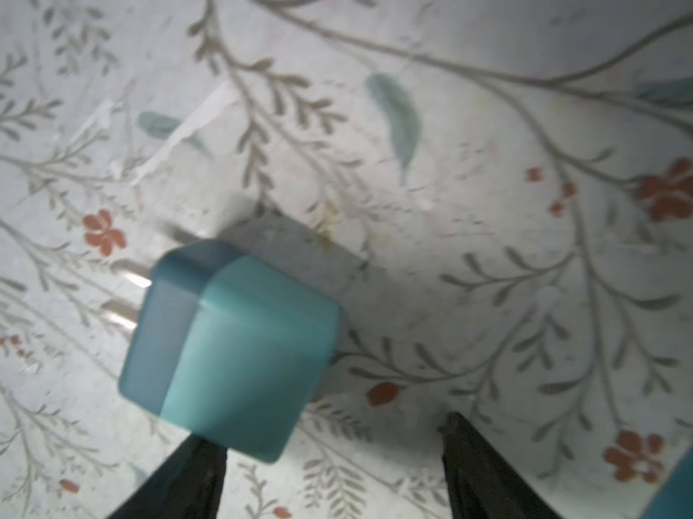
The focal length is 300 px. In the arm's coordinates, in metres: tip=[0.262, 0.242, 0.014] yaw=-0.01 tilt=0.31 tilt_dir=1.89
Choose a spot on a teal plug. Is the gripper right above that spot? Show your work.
Teal plug: at (230, 350)
Spot straight below the gripper: (334, 415)
Offset right in the picture ≈ -0.021 m
Offset up in the picture ≈ 0.034 m
Picture right, in the arm's axes = (cos(yaw), sin(yaw)) = (cos(-0.01), sin(-0.01)) = (1.000, -0.010)
Picture up, in the arm's axes = (-sin(yaw), cos(yaw)) = (0.010, 1.000)
Move = offset right × picture right + offset up × picture up = -0.021 × (1.000, -0.010) + 0.034 × (0.010, 1.000) = (-0.021, 0.034) m
New position = tip + move = (0.262, 0.242) + (-0.021, 0.034) = (0.241, 0.276) m
Length of the move = √((-0.021)² + 0.034²) = 0.040 m
Lined up (within 0.02 m)? 0.040 ≥ 0.02, so no
